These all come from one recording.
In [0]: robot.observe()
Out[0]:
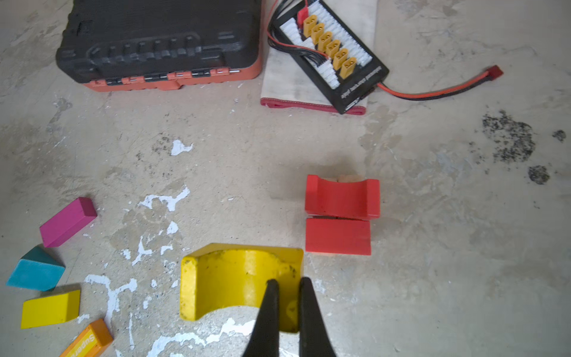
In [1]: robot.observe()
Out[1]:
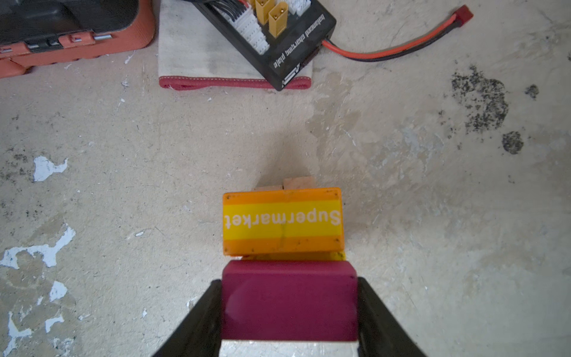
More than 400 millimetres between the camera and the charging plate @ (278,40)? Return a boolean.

False

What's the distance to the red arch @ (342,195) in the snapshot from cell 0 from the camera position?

180 millimetres.

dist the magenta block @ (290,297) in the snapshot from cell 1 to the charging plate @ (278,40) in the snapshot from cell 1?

164 millimetres.

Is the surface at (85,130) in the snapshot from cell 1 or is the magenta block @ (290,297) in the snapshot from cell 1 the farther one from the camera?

The surface at (85,130) in the snapshot from cell 1.

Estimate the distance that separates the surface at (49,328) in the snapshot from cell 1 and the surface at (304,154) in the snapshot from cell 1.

247 millimetres.

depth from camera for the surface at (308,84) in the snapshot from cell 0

252 millimetres.

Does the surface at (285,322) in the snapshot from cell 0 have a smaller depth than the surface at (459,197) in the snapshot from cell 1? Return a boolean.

True

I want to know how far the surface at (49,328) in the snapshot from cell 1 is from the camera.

163 millimetres.

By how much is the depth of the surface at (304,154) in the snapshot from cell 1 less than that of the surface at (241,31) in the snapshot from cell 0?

51 millimetres.

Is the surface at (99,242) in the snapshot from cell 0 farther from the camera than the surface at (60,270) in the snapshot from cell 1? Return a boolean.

True

